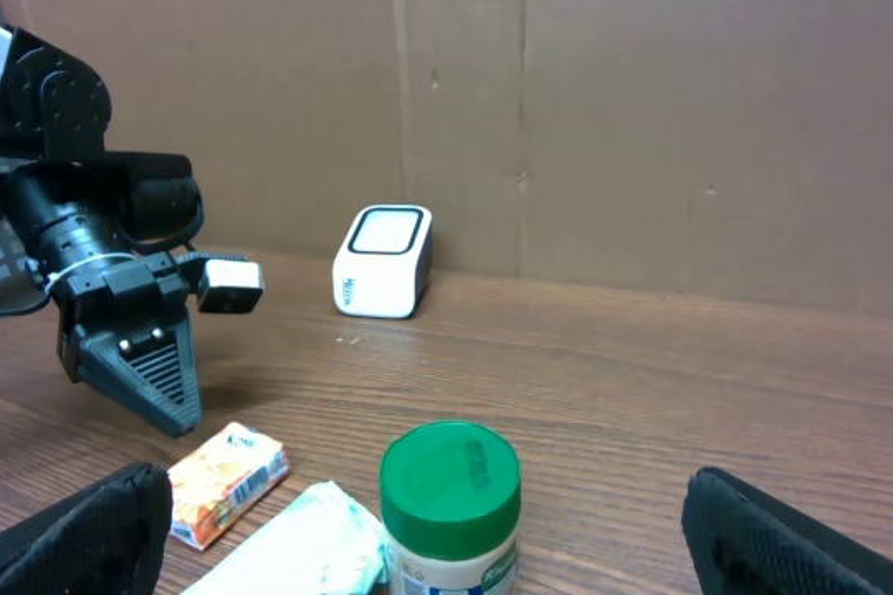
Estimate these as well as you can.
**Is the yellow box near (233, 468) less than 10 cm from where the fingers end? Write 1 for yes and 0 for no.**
0

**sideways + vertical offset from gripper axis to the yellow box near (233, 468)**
12.4 cm to the left, 16.6 cm down

